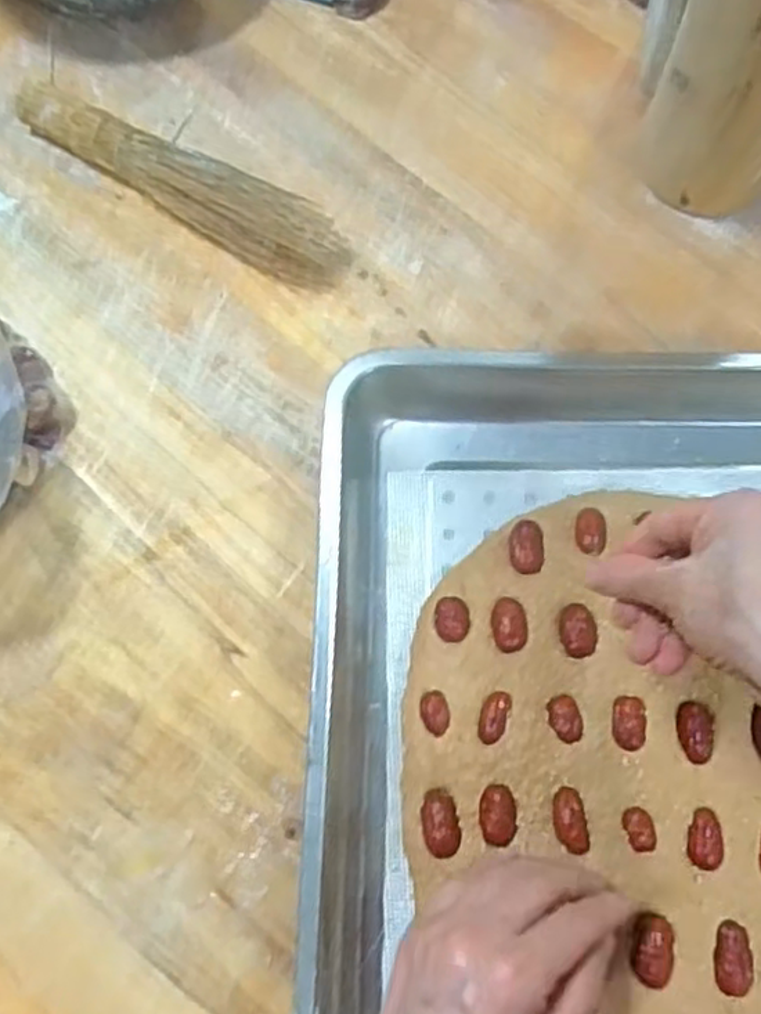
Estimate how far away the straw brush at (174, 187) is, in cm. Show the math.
Opposite edges: (16, 113), (351, 263)
Actual size across the view ~ 25.3 cm
Size in pixels = sqrt((351 - 16)**2 + (263 - 113)**2) = 367 px
Focal length ~ 860 px
Distance from the camera = focal length * actual size / size in pixels = 860 * 25.3 / 367 = 59.3 cm
